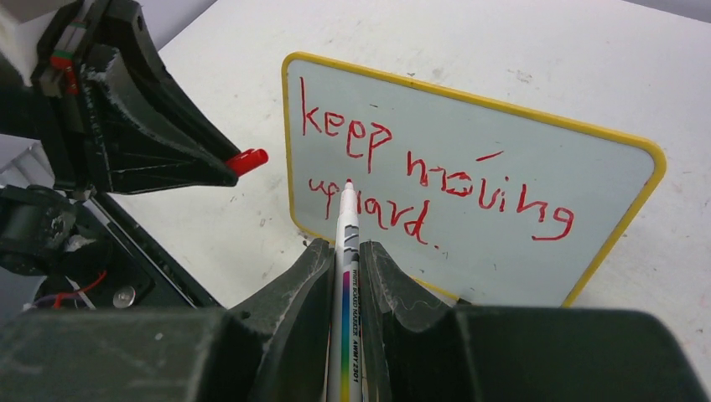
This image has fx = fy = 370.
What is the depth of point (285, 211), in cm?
47.8
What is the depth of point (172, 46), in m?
0.683
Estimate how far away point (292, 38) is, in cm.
62.9
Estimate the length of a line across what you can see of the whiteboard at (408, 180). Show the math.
Actual size ≈ 29.4 cm
Opposite edges: (287, 149), (619, 236)
Apparent size = sqrt((619 - 287)^2 + (236 - 149)^2) = 343 px
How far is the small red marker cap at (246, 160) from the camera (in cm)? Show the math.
Actual size ≈ 2.8 cm
Opposite edges: (231, 169), (265, 151)
Apparent size = sqrt((265 - 231)^2 + (169 - 151)^2) = 38 px
Depth = focal length * actual size / apparent size = 370 * 2.8 / 38 = 27.3 cm
